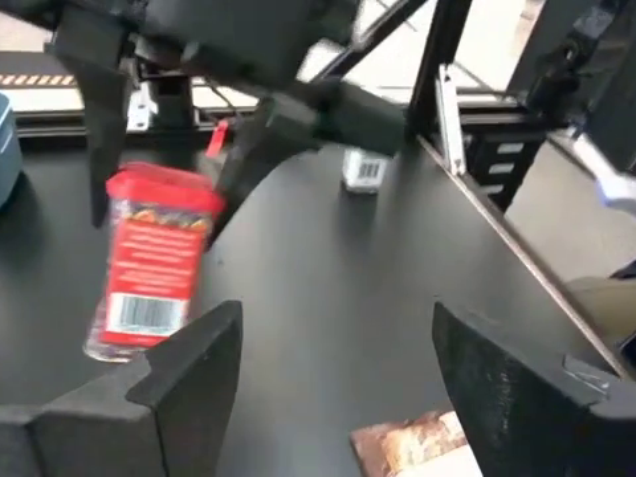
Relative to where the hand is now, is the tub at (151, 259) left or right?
left
